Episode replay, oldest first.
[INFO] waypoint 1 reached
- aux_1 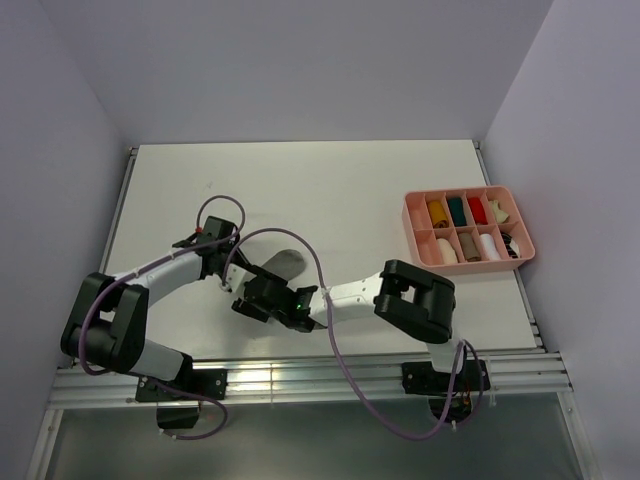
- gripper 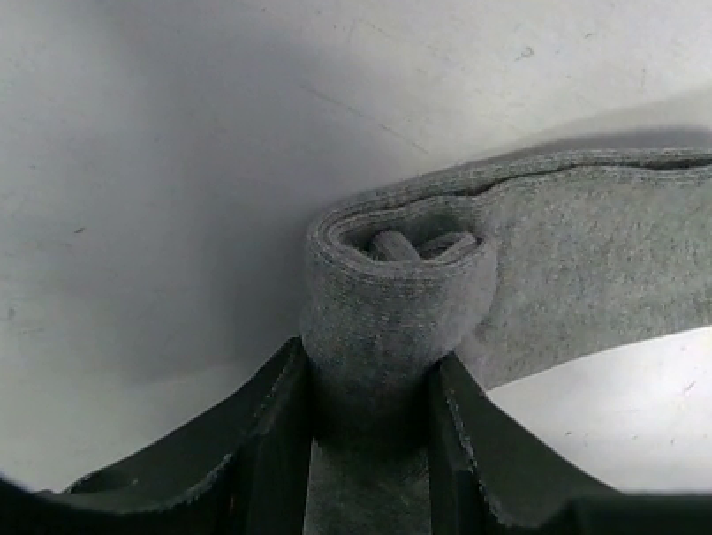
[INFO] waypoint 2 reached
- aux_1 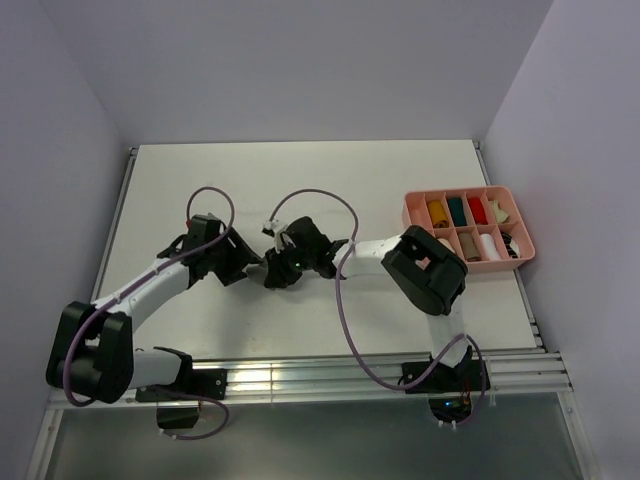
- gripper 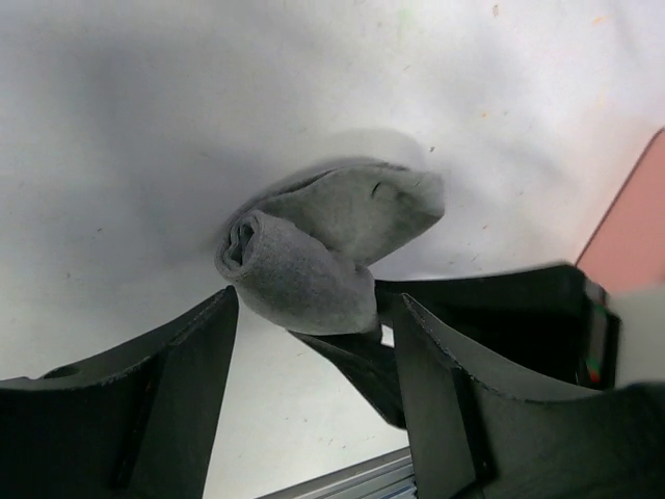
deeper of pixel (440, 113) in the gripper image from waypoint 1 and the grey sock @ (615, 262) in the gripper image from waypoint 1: the grey sock @ (615, 262) in the gripper image from waypoint 1
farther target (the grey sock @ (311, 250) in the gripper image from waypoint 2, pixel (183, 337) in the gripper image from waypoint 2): the grey sock @ (311, 250) in the gripper image from waypoint 2
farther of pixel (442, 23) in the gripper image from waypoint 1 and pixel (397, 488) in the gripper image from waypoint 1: pixel (397, 488) in the gripper image from waypoint 1
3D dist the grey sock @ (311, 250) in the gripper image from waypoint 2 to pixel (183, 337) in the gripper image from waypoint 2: 7.7 centimeters
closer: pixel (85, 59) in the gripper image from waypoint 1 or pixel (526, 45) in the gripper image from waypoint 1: pixel (85, 59) in the gripper image from waypoint 1
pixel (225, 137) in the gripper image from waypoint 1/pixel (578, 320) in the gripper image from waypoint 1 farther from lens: pixel (578, 320) in the gripper image from waypoint 1
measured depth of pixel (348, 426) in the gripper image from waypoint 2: 33.7 centimeters
